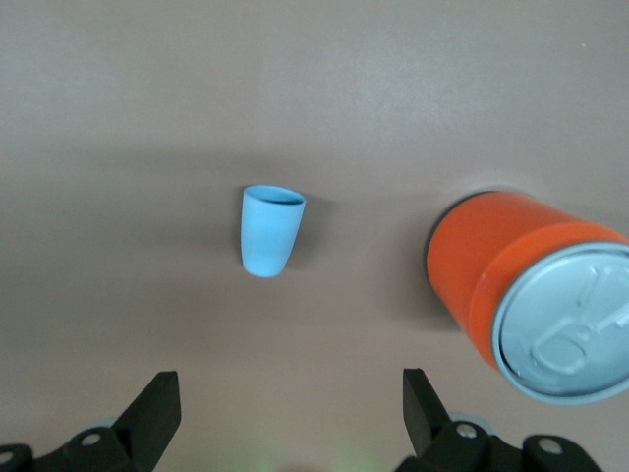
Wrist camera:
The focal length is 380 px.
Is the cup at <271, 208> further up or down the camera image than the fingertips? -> up
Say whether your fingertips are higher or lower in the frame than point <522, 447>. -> higher
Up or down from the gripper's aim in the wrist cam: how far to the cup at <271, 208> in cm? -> up by 6.0
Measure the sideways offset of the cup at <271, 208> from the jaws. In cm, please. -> left by 4.0
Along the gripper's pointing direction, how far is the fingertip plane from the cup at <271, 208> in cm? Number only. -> 30.1
